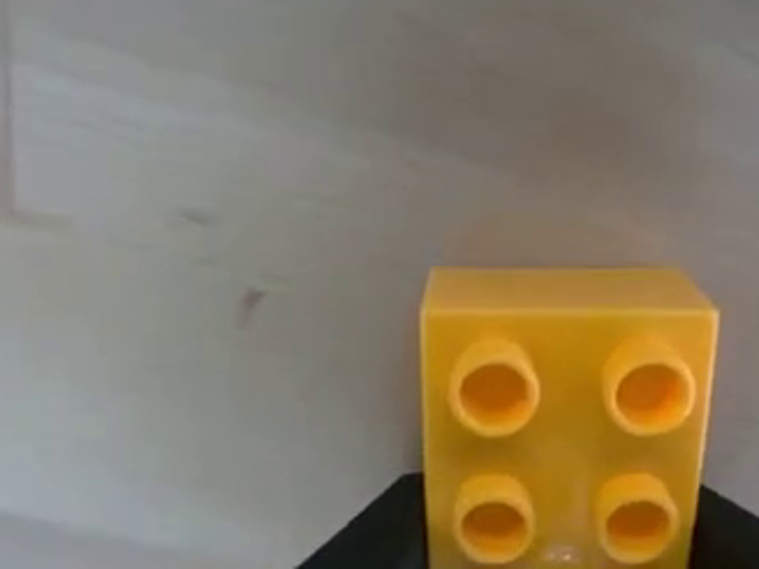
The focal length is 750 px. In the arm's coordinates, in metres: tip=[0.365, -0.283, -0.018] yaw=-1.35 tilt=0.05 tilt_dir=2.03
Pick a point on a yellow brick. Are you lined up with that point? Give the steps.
Yellow brick: pixel (565, 510)
Going straight down, the gripper lands at: (543, 510)
Gap right in the picture ≈ 0.001 m
Gap up in the picture ≈ 0.014 m
Picture right, in the arm's axes = (cos(yaw), sin(yaw)) = (cos(-1.35), sin(-1.35)) = (0.219, -0.976)
Picture up, in the arm's axes = (-sin(yaw), cos(yaw)) = (0.976, 0.219)
Move = gap right · picture right + gap up · picture up = 0.001 · (0.219, -0.976) + 0.014 · (0.976, 0.219) = (0.014, 0.002) m
Target = tip + move = (0.365, -0.283) + (0.014, 0.002) = (0.379, -0.281) m
Distance to move = √(0.014² + 0.002²) = 0.014 m
Lined up (within 0.02 m)? 0.014 < 0.02, so yes
